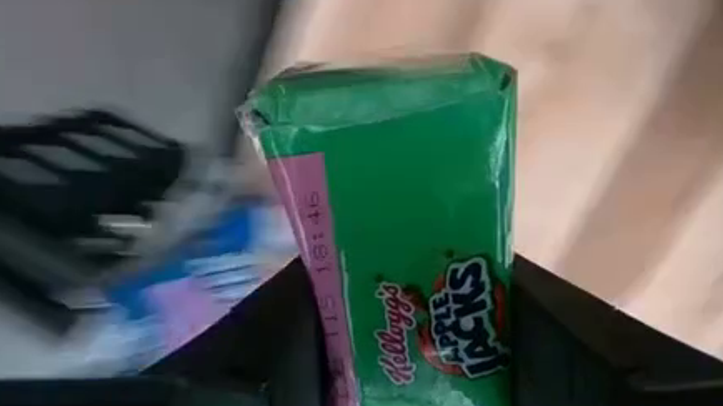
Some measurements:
Is pixel x=155, y=225 further away from the camera than pixel x=457, y=210? Answer: Yep.
Report the depth value at pixel x=400, y=208. Use meters. Answer: 0.075
Quick one: depth of pixel x=393, y=9? Use meters. Answer: 0.271
What depth would a depth sensor at the camera report for pixel x=302, y=225? Use meters. Answer: 0.077
i need the depth for pixel x=370, y=235
Use meters. Answer: 0.076
Distance of pixel x=72, y=200 from the lens? Use meters. Answer: 0.362
